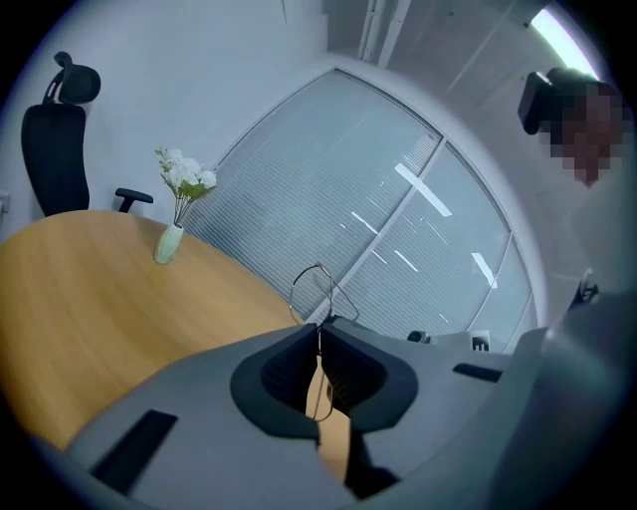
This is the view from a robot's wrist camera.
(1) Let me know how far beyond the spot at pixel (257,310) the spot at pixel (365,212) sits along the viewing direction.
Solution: I'd say 299mm.
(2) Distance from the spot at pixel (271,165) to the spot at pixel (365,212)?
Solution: Approximately 639mm.
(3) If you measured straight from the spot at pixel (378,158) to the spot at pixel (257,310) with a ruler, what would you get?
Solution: I get 1063mm.
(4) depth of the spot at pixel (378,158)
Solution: It's roughly 821mm from the lens.
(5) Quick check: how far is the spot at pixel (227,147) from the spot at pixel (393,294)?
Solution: Close to 1426mm.
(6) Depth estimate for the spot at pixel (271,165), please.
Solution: It's 826mm away.
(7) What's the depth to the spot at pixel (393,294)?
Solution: It's about 824mm away.
